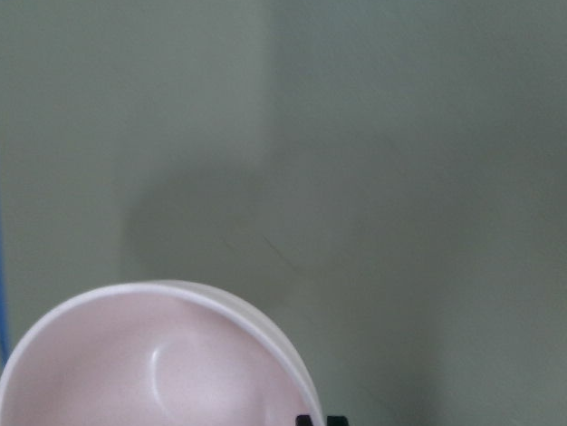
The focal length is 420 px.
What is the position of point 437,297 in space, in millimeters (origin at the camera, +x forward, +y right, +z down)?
(222, 82, 45)

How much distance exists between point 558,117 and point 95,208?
255mm

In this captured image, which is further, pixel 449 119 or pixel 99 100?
pixel 99 100

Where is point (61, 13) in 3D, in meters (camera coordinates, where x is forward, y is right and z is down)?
(0.241, -0.129, -0.116)

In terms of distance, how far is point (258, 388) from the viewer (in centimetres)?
19.6

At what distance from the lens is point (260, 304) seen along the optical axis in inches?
9.38

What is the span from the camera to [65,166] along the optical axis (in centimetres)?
25.0

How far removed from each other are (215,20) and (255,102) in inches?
1.96

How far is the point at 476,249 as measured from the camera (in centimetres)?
21.6

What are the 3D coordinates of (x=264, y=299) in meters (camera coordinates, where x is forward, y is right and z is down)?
(0.237, -0.011, 0.049)

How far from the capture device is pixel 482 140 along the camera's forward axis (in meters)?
0.211

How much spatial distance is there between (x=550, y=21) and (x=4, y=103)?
30.4 cm

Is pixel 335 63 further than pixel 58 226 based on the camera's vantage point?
No

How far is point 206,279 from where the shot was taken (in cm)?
24.2

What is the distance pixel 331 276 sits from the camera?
0.230 m

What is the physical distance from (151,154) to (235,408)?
0.143 m

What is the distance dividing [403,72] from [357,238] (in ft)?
0.293

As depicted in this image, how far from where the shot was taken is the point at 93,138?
245 millimetres

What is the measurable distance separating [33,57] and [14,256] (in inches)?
4.81

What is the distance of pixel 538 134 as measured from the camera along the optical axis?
0.677ft

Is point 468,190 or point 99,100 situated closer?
point 468,190
